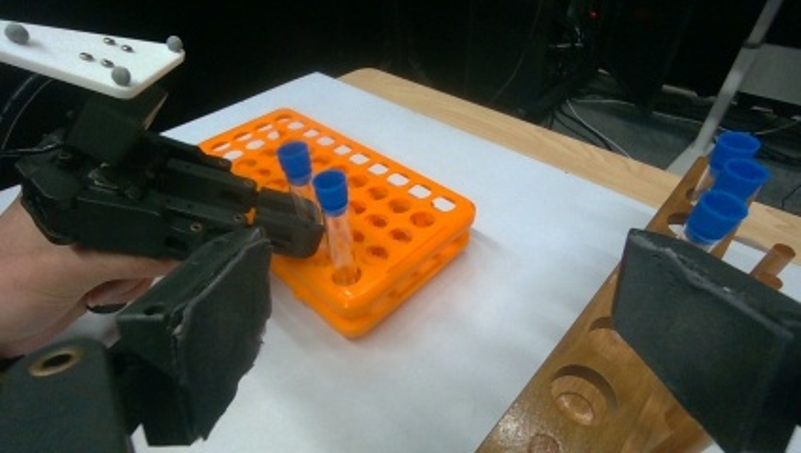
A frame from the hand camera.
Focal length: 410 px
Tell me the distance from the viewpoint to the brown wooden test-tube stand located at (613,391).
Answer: 147 mm
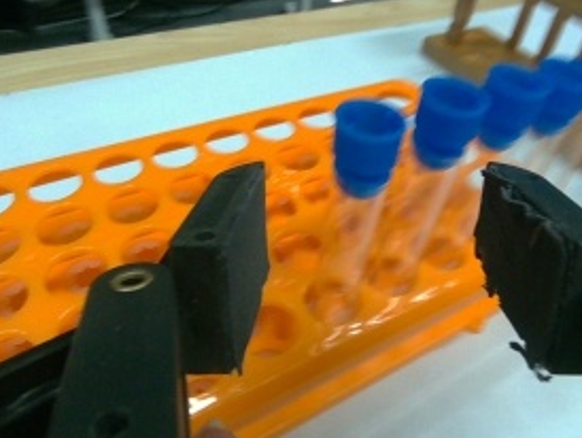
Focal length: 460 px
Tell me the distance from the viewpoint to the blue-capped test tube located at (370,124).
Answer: 105 mm
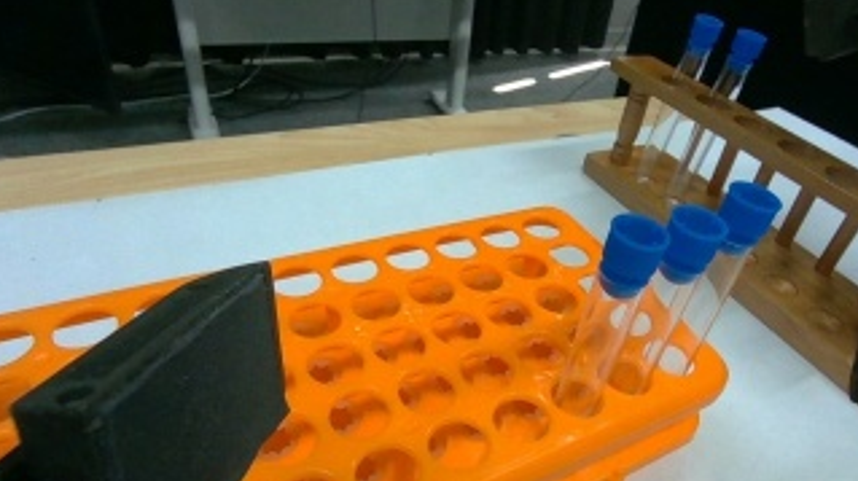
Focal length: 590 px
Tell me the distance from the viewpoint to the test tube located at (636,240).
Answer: 160 mm
